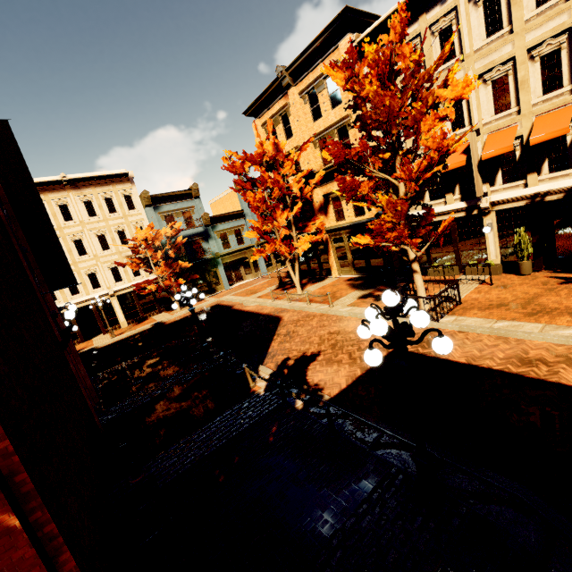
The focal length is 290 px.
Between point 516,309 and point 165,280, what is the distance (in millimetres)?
27561

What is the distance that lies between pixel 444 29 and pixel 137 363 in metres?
22.3

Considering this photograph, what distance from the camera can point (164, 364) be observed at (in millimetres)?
14406

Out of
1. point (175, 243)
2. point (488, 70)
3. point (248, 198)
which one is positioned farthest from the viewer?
point (175, 243)

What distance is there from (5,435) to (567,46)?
723 inches

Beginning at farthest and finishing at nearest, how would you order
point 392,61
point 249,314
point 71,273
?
1. point 249,314
2. point 71,273
3. point 392,61

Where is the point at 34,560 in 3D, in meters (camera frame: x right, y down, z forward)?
(-2.69, 2.94, 3.05)

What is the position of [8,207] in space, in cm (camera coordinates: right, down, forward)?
(-1019, -287, 1050)

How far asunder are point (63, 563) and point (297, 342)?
32.9 ft

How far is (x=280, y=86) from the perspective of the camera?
2064 centimetres

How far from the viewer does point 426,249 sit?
55.7ft

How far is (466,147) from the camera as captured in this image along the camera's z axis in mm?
13508

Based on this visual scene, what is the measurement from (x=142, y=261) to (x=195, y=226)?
19.6ft

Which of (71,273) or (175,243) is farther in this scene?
(175,243)

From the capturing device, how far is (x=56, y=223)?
23.5 meters

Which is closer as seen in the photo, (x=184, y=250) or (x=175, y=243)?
(x=175, y=243)

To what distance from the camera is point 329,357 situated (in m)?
10.8

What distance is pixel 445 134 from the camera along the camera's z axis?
848 cm

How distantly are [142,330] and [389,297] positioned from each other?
79.5ft

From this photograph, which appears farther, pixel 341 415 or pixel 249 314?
pixel 249 314

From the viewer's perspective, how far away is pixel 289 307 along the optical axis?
18.3 metres

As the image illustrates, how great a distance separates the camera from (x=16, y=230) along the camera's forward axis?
1063 cm

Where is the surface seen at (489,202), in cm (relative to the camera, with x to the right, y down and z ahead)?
(962, -395, 1353)
